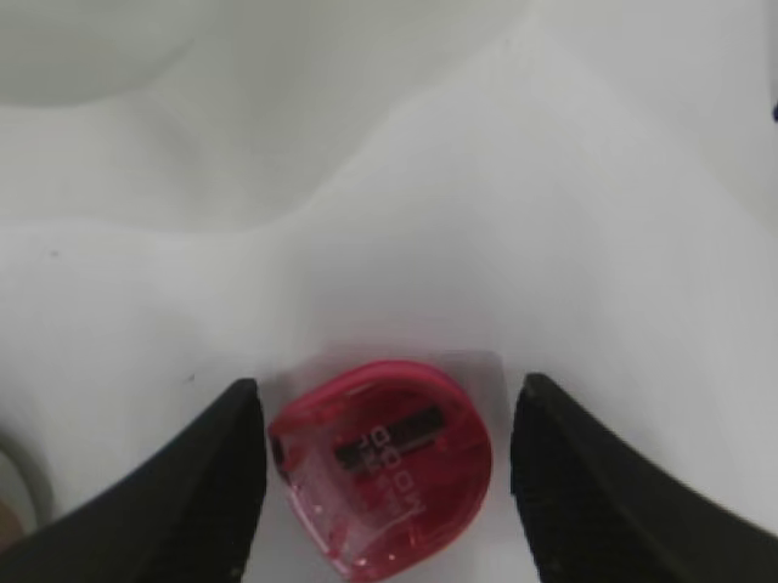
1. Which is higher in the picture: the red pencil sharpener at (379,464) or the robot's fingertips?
the robot's fingertips
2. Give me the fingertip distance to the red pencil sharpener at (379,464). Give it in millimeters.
14 mm
